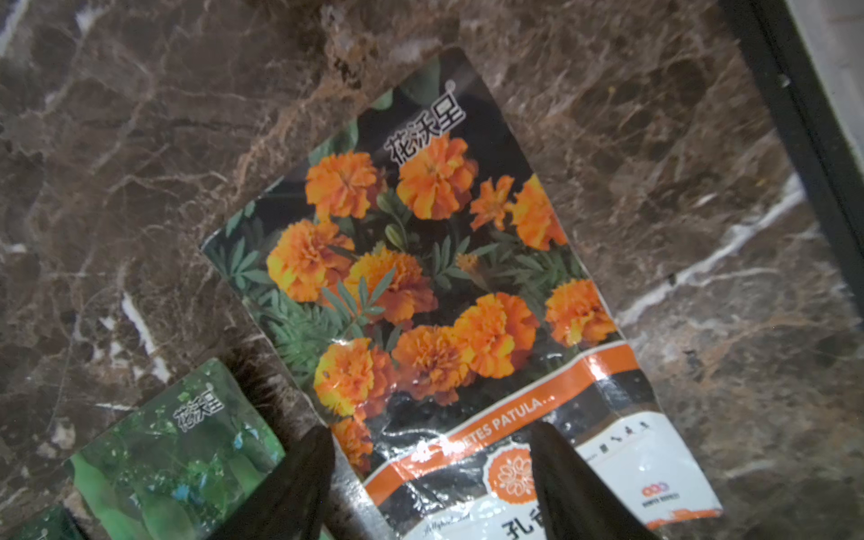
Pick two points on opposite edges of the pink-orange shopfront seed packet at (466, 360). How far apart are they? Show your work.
Real size ≈ 11.0 cm
Edge pixels: (341, 446), (589, 277)
Apparent size = sqrt((589 - 341)^2 + (446 - 277)^2) = 300 px
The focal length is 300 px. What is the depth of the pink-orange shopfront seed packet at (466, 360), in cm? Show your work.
Depth = focal length * real size / apparent size = 300 * 11.0 / 300 = 11.0 cm
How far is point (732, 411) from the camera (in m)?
0.10
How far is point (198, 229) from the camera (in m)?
0.12
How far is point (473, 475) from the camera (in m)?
0.12
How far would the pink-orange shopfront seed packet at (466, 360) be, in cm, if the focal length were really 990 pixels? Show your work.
Depth = focal length * real size / apparent size = 990 * 11.0 / 300 = 36.3 cm
